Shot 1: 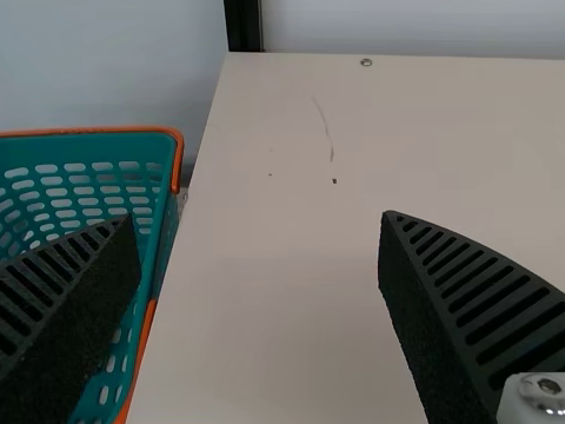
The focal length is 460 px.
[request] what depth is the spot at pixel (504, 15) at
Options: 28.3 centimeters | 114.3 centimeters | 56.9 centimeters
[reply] 56.9 centimeters
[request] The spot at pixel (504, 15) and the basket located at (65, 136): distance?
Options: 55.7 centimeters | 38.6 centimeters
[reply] 55.7 centimeters
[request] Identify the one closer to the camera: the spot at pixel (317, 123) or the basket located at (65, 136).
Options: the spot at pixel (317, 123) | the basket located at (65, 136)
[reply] the spot at pixel (317, 123)
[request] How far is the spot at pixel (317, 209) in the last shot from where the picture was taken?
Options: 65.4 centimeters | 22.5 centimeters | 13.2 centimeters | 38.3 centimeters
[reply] 38.3 centimeters
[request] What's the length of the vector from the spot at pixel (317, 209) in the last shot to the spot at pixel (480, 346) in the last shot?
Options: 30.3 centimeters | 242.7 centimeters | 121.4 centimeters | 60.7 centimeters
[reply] 30.3 centimeters
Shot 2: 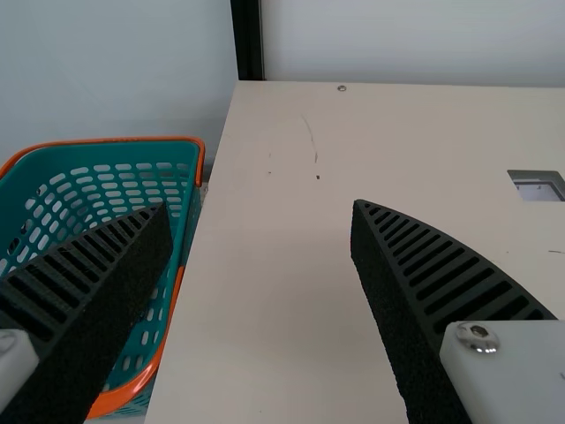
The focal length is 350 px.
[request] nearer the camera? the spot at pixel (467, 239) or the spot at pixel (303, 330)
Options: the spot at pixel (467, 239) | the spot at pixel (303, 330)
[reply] the spot at pixel (303, 330)
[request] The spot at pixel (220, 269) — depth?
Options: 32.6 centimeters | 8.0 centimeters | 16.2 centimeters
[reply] 32.6 centimeters
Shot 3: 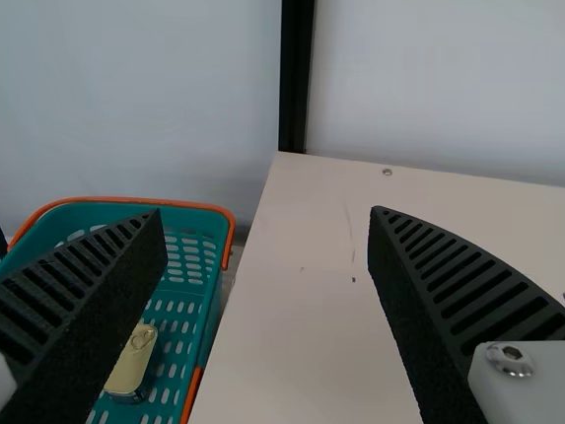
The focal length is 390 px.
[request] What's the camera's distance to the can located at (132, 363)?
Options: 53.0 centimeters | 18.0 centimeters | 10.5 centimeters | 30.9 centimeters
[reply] 53.0 centimeters
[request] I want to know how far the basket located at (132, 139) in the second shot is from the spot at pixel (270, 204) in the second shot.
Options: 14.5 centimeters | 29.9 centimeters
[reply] 29.9 centimeters
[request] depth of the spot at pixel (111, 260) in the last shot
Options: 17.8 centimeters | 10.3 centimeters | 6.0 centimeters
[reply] 10.3 centimeters
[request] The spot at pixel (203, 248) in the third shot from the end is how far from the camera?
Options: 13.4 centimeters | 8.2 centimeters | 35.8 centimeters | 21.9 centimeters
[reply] 35.8 centimeters
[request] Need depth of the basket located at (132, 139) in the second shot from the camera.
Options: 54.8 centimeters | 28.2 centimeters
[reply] 54.8 centimeters
